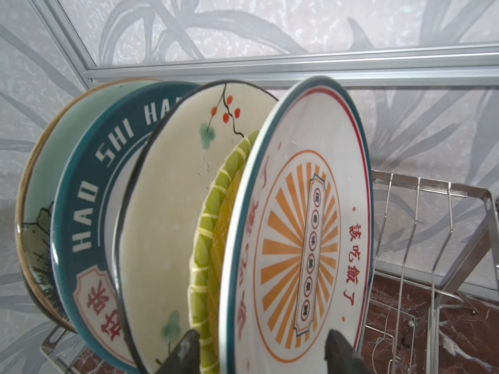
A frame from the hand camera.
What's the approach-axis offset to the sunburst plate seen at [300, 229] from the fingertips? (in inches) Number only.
2.3
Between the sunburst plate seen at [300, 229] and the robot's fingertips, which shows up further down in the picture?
the robot's fingertips
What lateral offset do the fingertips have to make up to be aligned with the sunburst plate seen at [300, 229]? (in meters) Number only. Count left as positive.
-0.026
